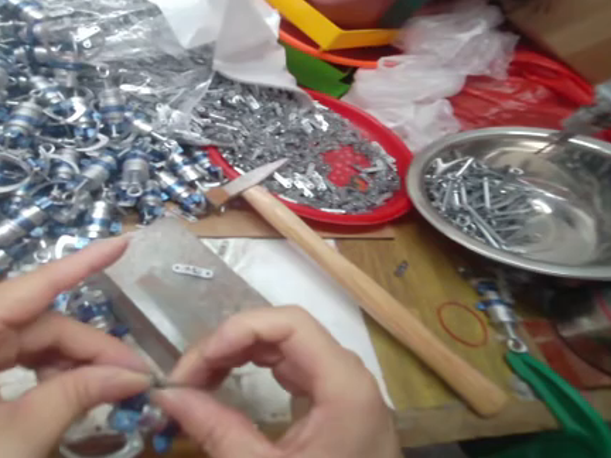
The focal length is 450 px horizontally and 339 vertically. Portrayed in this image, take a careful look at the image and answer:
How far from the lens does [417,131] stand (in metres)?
0.508

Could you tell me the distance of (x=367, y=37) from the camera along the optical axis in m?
0.488

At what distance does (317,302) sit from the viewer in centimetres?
36.3

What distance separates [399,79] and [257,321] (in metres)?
0.413

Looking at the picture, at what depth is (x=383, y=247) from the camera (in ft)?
1.411

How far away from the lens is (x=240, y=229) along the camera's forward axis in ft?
1.188

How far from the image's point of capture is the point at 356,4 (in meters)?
0.445

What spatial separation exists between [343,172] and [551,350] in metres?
0.242

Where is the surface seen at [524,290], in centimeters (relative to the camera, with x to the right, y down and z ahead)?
(18.2, 6.3, 45.8)

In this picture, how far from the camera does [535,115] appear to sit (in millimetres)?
509

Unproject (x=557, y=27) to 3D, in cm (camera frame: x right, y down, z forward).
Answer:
(26.0, -28.1, 48.0)

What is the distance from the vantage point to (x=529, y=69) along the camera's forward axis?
0.518 m

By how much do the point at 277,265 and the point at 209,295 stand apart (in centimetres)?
10.3

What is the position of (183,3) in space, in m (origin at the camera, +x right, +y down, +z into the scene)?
(-0.104, -0.264, 0.341)

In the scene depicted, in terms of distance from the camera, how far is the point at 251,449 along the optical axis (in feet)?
0.597
